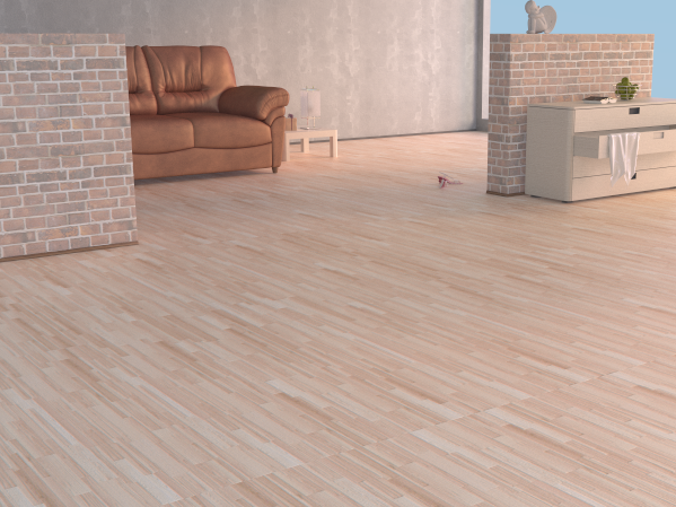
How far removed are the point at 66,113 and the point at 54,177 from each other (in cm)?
31

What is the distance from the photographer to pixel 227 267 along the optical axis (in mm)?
4706

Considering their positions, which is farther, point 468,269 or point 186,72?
point 186,72

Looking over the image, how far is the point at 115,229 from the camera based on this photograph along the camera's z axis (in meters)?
5.16

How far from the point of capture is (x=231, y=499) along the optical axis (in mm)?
2350

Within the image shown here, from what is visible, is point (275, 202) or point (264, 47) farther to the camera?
point (264, 47)

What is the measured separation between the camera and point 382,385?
308 cm

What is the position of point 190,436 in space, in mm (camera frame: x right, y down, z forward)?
(-397, 494, 2730)

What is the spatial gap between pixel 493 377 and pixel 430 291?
3.59ft

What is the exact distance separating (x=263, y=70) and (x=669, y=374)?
7.00m

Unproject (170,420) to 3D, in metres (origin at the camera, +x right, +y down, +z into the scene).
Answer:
(-0.47, 0.47, 2.85)

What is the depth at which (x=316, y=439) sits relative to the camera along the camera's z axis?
2.68 meters

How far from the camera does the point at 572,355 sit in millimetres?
3333

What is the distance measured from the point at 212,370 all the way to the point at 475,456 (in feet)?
3.43

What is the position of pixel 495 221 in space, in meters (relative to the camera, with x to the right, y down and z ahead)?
(0.91, -0.18, 5.73)

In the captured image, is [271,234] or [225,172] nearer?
[271,234]

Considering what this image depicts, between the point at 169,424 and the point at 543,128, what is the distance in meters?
4.19

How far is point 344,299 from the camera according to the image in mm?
4094

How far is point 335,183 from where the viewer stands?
7.28 m

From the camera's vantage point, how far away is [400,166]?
817cm

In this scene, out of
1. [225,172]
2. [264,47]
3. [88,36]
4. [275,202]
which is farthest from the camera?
[264,47]

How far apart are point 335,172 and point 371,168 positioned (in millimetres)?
341

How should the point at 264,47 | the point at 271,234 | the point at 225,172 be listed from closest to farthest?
the point at 271,234 < the point at 225,172 < the point at 264,47
